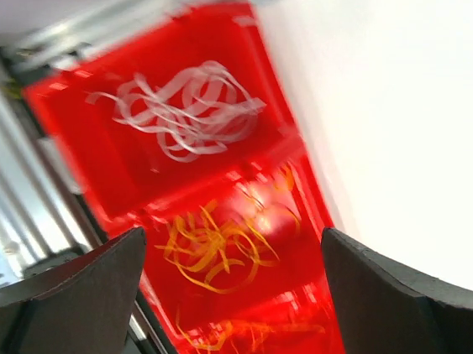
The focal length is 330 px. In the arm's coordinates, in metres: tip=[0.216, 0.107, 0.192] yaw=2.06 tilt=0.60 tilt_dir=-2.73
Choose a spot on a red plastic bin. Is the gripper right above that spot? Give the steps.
Red plastic bin: pixel (123, 170)
Spot straight below the gripper: (227, 180)
Error right in the picture ≈ -0.096 m
Error up in the picture ≈ -0.003 m
Picture right, in the arm's axes = (cos(yaw), sin(yaw)) = (cos(2.06), sin(2.06)) = (-0.470, 0.883)
Picture up, in the arm's axes = (-sin(yaw), cos(yaw)) = (-0.883, -0.470)
Move = error right · picture right + error up · picture up = -0.096 · (-0.470, 0.883) + (-0.003) · (-0.883, -0.470) = (0.048, -0.083) m
New position = tip + move = (0.216, 0.107) + (0.048, -0.083) = (0.264, 0.024) m
Distance to move = √(0.048² + (-0.083)²) = 0.096 m
Lined up (within 0.02 m)? 0.096 ≥ 0.02, so no
